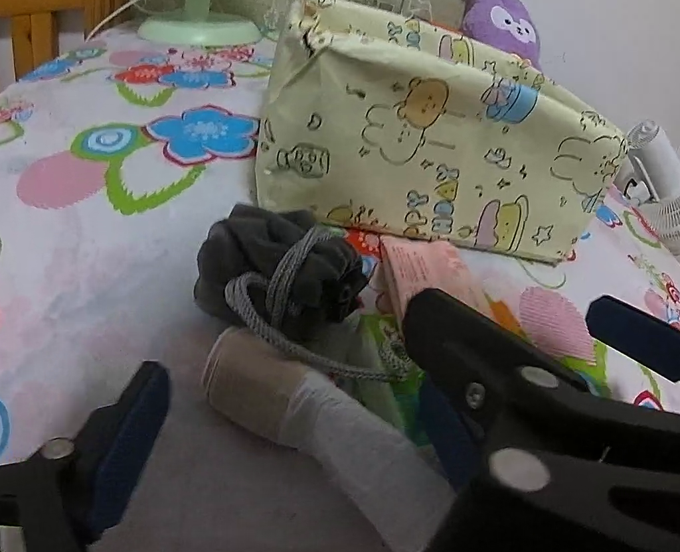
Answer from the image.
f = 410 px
[INFO] greater camera distance (the pale yellow cartoon-print fabric box at (x=433, y=147), the dark grey drawstring pouch at (x=281, y=271)): The pale yellow cartoon-print fabric box.
[INFO] greater camera distance (the point at (x=15, y=370), the point at (x=457, y=287)): The point at (x=457, y=287).
[INFO] greater camera distance (the point at (x=157, y=547), the point at (x=346, y=77)): The point at (x=346, y=77).
[INFO] greater camera distance (the point at (x=520, y=351), the point at (x=466, y=280)): The point at (x=466, y=280).
[INFO] depth at the point at (x=16, y=190): 169 millimeters.
[INFO] dist the dark grey drawstring pouch at (x=281, y=271) to the pale yellow cartoon-print fabric box at (x=433, y=147): 95 millimeters.
